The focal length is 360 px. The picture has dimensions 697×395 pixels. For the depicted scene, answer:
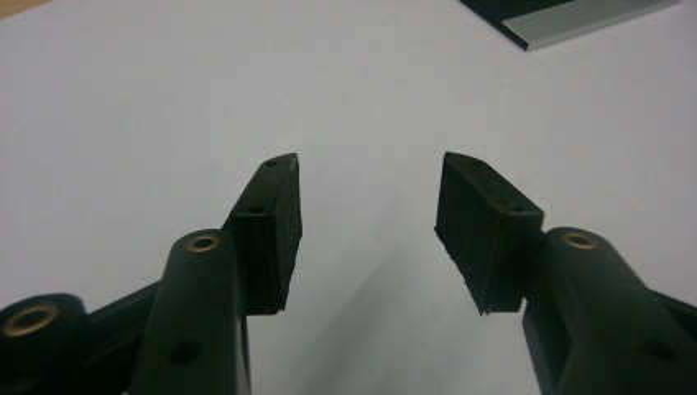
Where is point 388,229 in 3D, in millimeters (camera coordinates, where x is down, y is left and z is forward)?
(14, -17, 156)

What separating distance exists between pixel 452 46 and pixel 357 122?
0.332 feet

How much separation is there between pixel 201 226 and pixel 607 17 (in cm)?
32.1

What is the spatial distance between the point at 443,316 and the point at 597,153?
128 millimetres

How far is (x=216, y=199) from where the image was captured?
163mm

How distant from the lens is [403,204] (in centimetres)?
16.4

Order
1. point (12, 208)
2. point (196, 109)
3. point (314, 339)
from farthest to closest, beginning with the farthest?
1. point (196, 109)
2. point (12, 208)
3. point (314, 339)

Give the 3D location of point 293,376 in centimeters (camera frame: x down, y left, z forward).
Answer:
(6.1, 1.9, 12.1)

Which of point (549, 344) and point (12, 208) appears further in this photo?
point (12, 208)

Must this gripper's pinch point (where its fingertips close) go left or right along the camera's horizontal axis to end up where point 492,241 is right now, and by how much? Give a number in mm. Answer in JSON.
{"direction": "right", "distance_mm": 27}

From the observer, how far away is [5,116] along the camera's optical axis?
0.629 ft

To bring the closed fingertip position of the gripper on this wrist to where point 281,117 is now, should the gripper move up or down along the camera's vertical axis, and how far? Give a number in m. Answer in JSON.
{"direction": "up", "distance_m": 0.039}

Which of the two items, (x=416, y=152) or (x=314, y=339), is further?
(x=416, y=152)

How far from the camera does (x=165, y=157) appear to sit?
0.581 ft

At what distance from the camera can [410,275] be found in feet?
0.471

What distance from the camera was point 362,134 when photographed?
19.0cm

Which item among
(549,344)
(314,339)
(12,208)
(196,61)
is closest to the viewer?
(549,344)

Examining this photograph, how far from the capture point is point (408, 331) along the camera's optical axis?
131mm

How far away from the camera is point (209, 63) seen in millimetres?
223

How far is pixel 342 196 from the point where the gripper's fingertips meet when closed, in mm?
58

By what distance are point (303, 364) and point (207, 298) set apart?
7.5 centimetres

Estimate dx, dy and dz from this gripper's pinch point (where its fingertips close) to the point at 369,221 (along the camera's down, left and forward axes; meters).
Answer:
(0.015, -0.004, 0.051)

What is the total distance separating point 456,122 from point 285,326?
138mm

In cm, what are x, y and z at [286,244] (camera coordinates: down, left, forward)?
(1.2, 1.6, 9.0)

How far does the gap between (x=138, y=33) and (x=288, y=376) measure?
0.244 metres

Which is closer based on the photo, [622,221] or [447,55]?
[622,221]

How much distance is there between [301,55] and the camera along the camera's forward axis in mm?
231
